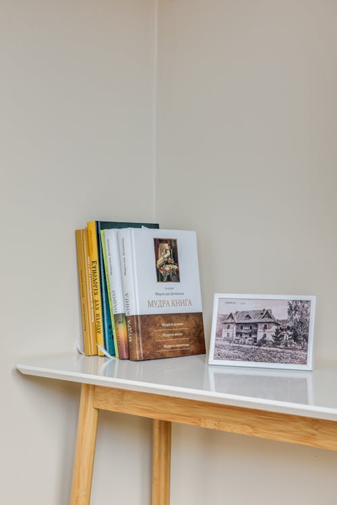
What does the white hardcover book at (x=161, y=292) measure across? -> 0.13 meters
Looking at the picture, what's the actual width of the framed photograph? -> 0.16 meters
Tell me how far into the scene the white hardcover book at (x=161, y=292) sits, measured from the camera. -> 1.56 meters
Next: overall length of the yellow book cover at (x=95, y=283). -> 0.23 meters
